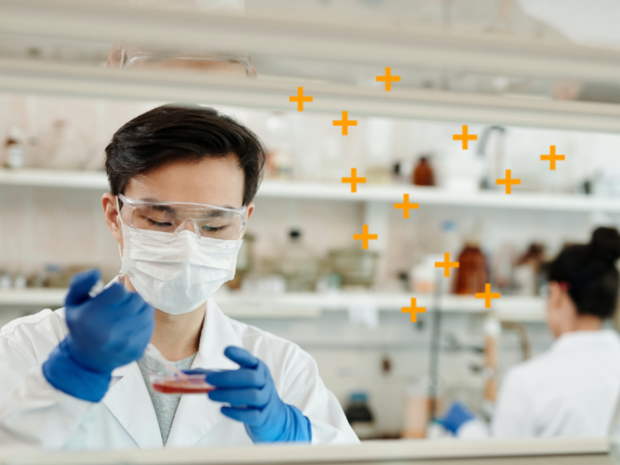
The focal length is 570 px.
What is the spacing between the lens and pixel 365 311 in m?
2.63

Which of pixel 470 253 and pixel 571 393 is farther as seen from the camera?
pixel 470 253

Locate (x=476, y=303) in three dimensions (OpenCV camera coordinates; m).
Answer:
(0.79, 0.34, 2.71)

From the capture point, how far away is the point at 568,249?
2.05m

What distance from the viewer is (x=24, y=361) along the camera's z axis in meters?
0.86

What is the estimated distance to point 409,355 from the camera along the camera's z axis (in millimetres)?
2863

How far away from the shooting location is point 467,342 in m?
2.94

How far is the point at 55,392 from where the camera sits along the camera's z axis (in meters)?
0.65

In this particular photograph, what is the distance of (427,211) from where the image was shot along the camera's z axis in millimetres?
2876

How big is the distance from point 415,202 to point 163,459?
2294mm

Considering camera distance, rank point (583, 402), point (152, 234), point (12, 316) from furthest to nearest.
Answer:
1. point (12, 316)
2. point (583, 402)
3. point (152, 234)

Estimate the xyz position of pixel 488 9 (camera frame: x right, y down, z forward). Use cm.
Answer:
(18, -22, 57)

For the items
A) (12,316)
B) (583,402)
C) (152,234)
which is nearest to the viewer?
(152,234)

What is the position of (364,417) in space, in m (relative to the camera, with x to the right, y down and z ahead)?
(0.25, 0.86, 2.64)

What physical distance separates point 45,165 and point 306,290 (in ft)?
4.12

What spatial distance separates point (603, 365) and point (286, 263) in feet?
4.35

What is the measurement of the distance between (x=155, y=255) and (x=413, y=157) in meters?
2.16

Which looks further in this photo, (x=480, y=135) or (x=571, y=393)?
(x=480, y=135)

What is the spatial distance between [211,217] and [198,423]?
1.11 feet

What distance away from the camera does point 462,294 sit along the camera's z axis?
278cm

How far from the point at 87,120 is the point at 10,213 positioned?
1.71ft

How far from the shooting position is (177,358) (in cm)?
103

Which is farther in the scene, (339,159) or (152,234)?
(339,159)
